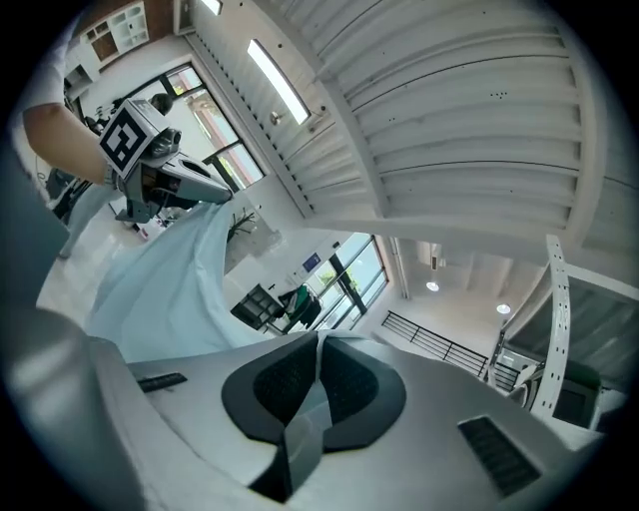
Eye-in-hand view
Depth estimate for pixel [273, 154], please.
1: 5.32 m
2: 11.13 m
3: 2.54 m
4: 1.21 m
3
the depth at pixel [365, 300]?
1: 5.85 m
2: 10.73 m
1
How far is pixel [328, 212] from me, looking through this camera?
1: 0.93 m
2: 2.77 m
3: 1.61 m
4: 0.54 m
2
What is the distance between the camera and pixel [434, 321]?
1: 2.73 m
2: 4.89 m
2
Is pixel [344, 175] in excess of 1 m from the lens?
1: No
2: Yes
2
